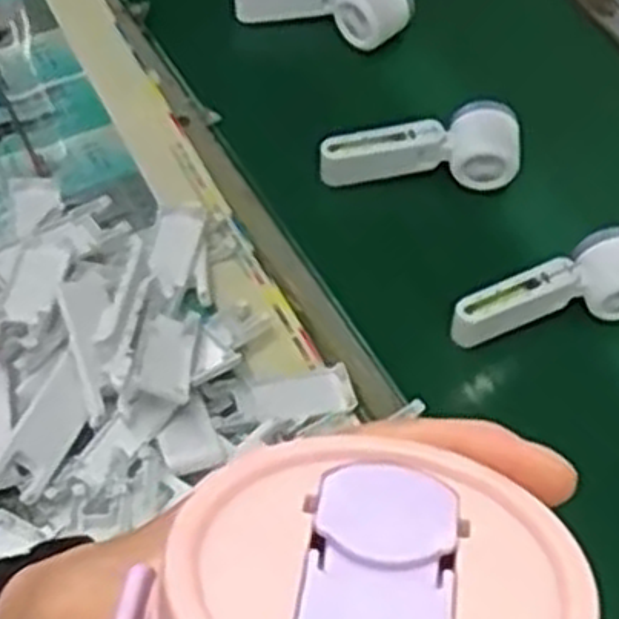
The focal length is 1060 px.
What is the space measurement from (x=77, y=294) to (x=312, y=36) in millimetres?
399

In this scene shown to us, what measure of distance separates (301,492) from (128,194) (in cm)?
69.6

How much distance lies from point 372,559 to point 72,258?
0.62 metres

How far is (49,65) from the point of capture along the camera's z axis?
95.7 centimetres

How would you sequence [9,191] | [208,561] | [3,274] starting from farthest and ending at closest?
[9,191]
[3,274]
[208,561]

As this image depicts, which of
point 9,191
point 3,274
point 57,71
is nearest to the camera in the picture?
point 3,274

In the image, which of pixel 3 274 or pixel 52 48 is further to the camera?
pixel 52 48

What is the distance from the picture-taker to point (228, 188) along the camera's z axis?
88.2cm

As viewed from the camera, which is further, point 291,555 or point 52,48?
point 52,48

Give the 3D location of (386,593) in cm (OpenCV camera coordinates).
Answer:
(1.3, 5.0, 18.4)

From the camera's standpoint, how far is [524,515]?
7.92 inches

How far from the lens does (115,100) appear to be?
92.9cm

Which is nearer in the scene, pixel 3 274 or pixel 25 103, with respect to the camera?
pixel 3 274

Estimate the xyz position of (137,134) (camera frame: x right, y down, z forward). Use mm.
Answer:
(-146, -149, 918)

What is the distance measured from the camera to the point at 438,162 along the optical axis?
2.971 ft

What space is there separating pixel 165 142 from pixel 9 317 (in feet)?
0.80

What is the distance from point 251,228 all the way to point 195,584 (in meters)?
0.70

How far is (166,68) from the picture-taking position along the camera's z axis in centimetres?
95.7

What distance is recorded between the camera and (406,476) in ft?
0.69

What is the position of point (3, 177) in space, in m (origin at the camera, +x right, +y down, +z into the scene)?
(-0.247, -0.106, 0.872)

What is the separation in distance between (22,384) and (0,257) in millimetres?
122

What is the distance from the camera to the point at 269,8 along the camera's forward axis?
102.4cm

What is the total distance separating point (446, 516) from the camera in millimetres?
201
